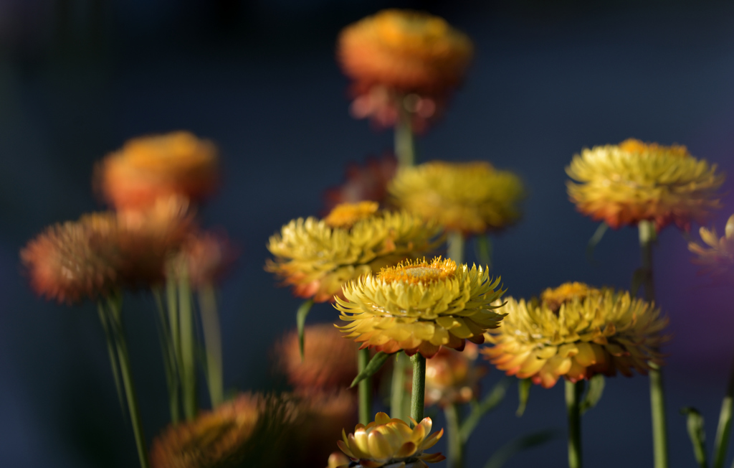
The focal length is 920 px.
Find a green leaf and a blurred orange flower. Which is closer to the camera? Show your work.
Green leaf: pixel (302, 321), depth ≈ 25.6 cm
Blurred orange flower: pixel (158, 169), depth ≈ 35.4 cm
Compare the depths: 25.6 < 35.4
Closer to the camera: green leaf
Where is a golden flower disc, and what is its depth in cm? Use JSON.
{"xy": [578, 338], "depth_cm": 24.7}
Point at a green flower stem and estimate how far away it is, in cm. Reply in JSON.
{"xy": [187, 347], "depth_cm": 36.5}
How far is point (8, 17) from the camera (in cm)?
19.7
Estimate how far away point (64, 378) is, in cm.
18.8
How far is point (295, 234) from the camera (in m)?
0.273
